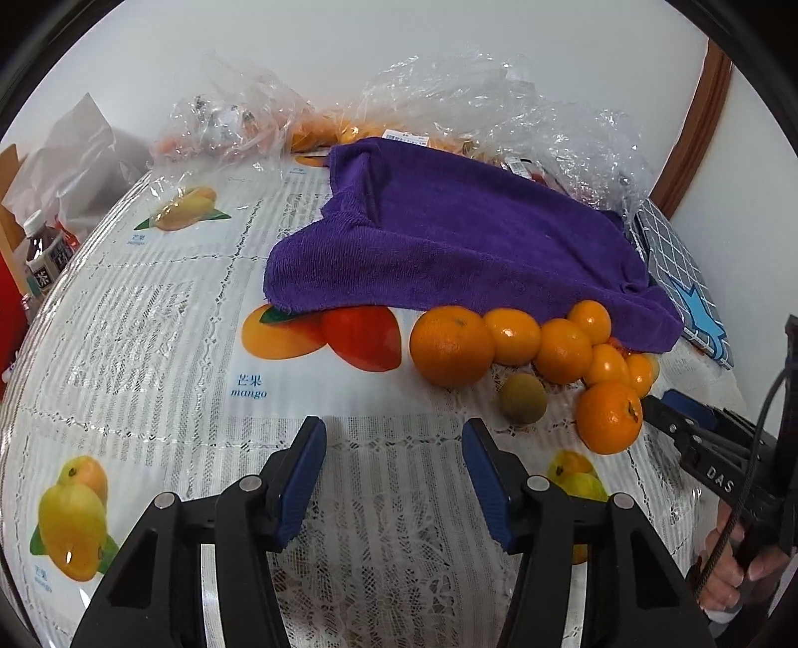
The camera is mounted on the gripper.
depth check: the red fruit near column 364, row 336 vs the purple towel, which is farther
purple towel
Quick check: how far is the red fruit near column 364, row 336 from the purple towel near column 419, row 228, in inches? Round it.
5
